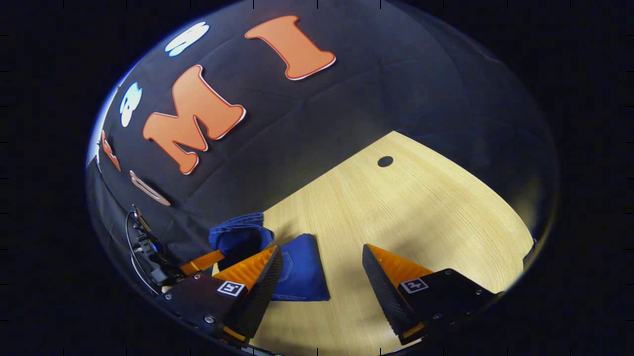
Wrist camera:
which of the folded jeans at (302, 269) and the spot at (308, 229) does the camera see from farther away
The spot at (308, 229).
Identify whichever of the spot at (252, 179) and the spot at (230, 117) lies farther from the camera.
The spot at (252, 179).
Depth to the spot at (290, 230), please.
0.514 m.
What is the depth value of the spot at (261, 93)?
0.371 m.
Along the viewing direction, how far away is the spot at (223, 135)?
0.426 m.
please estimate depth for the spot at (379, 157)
0.503 m.
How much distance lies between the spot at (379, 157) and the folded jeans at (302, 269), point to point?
0.450 m.
